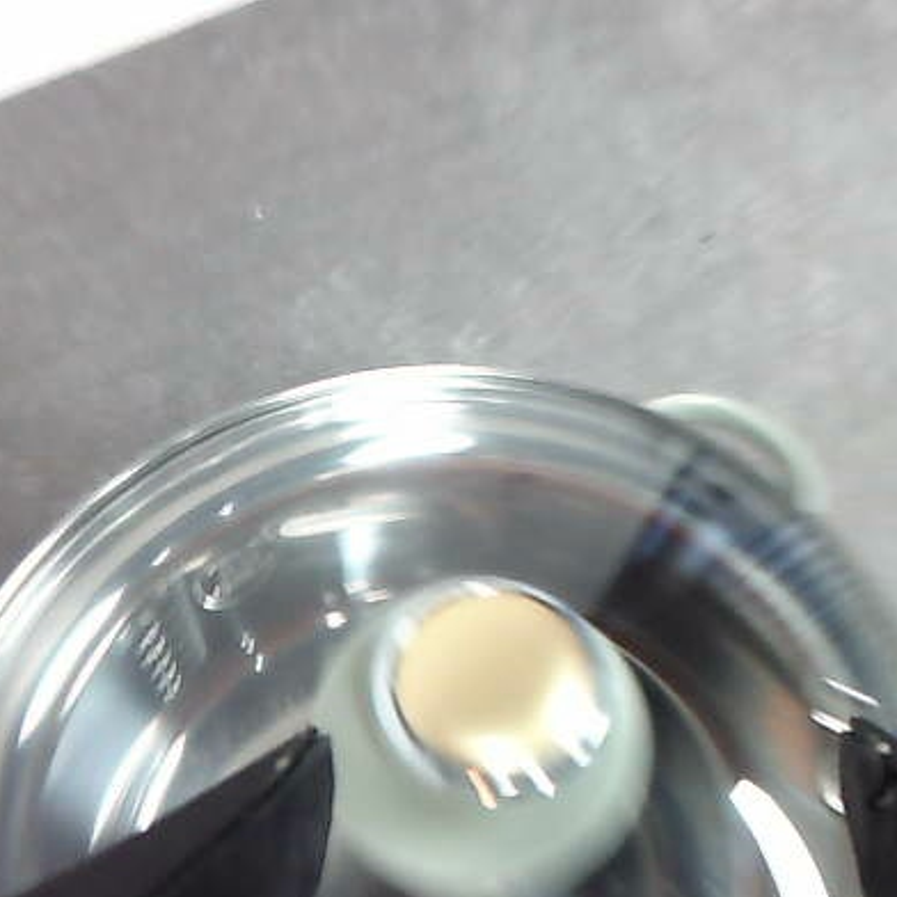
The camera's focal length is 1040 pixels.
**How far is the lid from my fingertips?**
about 7.6 cm

